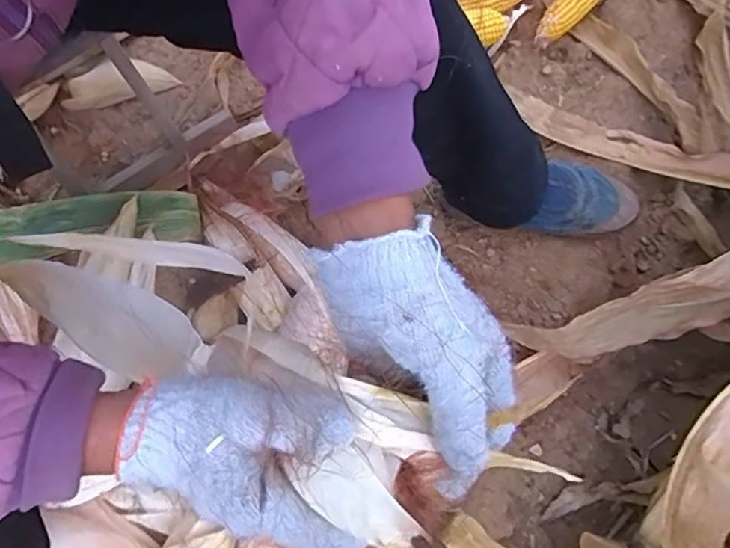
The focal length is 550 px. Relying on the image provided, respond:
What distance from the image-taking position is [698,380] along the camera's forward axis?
2.527ft

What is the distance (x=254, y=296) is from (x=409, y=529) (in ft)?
1.63

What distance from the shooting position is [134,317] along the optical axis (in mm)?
433

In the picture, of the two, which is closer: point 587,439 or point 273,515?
point 273,515

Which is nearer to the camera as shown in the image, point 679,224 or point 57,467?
point 57,467

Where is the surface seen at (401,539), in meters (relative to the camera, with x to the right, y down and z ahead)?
(0.014, 0.106, 0.238)

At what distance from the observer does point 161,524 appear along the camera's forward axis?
646mm

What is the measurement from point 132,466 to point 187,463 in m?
0.03

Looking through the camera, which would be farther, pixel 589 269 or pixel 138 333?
pixel 589 269

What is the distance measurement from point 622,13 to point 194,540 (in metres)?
0.84

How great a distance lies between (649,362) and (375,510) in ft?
2.05

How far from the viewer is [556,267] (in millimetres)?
682

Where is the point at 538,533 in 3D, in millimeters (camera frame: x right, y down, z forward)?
(196, 291, 678)

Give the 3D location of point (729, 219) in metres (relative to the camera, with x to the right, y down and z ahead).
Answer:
(0.509, -0.081, 0.786)

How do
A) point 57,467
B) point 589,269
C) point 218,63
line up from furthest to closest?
point 218,63
point 589,269
point 57,467

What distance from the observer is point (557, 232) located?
26.67 inches

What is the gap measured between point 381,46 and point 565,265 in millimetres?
508

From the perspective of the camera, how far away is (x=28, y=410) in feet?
0.88

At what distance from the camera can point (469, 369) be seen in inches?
9.81

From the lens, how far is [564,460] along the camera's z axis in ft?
2.30

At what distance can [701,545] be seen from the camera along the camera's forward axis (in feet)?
1.07

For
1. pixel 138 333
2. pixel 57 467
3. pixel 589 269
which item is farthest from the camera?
pixel 589 269

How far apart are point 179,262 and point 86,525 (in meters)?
0.44
